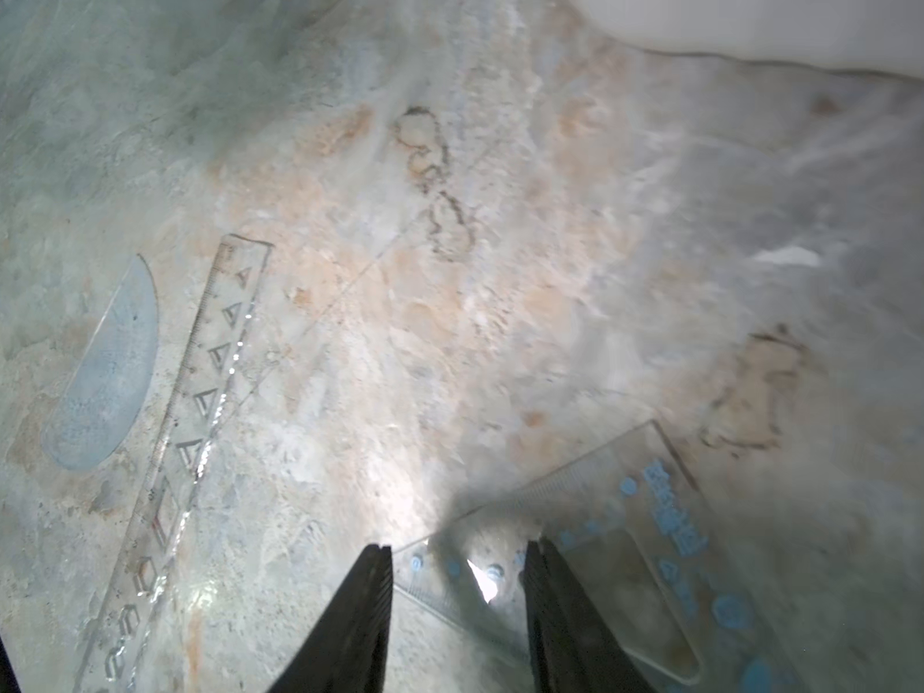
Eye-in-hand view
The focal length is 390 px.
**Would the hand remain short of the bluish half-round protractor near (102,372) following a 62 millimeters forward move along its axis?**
Yes.

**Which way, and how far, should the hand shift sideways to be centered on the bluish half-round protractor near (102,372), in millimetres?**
172 millimeters left.

